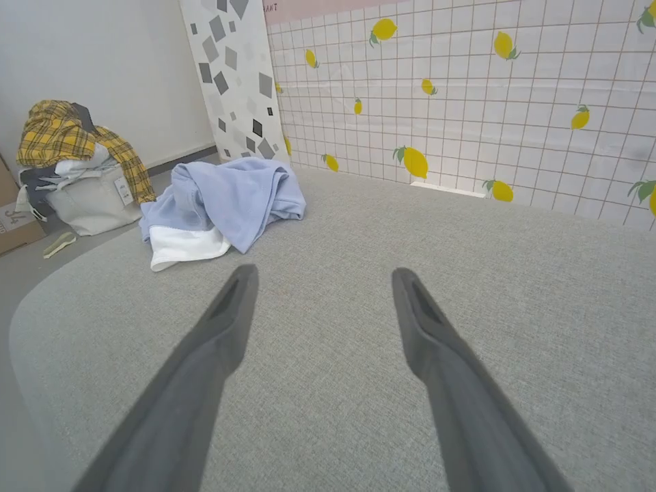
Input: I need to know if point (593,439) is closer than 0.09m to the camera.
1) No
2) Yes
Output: 1
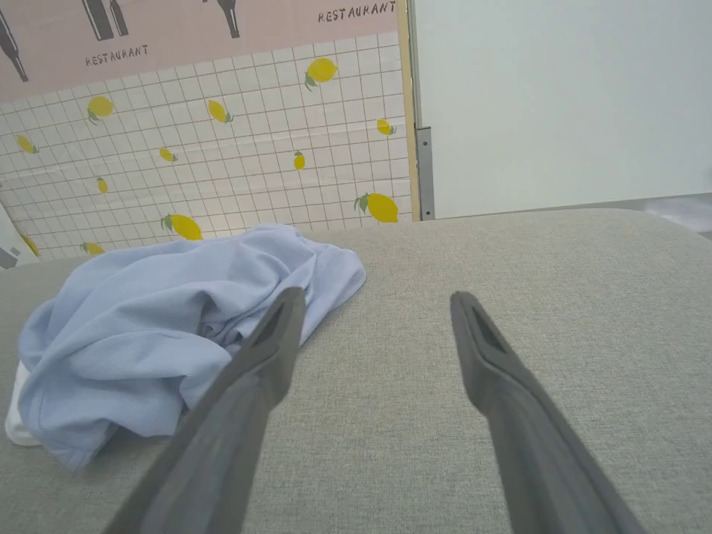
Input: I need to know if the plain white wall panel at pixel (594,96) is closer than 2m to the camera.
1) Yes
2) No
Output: 1
